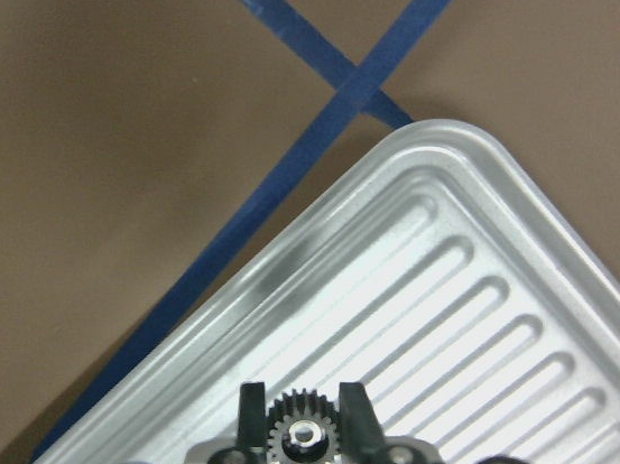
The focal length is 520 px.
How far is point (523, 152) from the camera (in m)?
0.19
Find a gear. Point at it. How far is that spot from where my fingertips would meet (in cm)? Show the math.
Where the fingertips would meet: pixel (301, 417), depth ≈ 16.0 cm
Gear: pixel (302, 419), depth ≈ 13.8 cm
Forward = object depth - fingertip depth = 13.8 - 16.0 = -2.2 cm
Right of the fingertips ≈ -0.2 cm
Down from the fingertips ≈ -0.7 cm
Distance = √(forward² + right² + down²) = √((-2.2)² + (-0.2)² + (-0.7)²) = 2.3 cm
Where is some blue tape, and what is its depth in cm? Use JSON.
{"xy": [357, 90], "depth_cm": 18.2}
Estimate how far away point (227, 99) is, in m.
0.18
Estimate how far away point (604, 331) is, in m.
0.20
